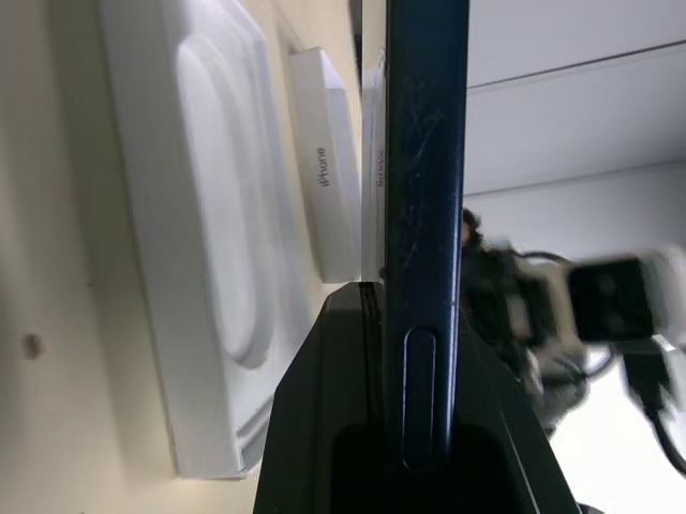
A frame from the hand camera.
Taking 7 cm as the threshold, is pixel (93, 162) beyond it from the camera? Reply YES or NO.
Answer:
YES.
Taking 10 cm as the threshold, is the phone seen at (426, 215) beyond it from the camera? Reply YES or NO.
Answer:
NO.
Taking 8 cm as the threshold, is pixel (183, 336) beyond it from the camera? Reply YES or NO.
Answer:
YES.
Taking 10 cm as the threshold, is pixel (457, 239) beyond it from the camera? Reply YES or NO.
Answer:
NO.
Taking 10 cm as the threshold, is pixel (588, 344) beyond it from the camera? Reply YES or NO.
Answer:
YES.
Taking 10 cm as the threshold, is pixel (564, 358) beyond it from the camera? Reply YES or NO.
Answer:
YES.
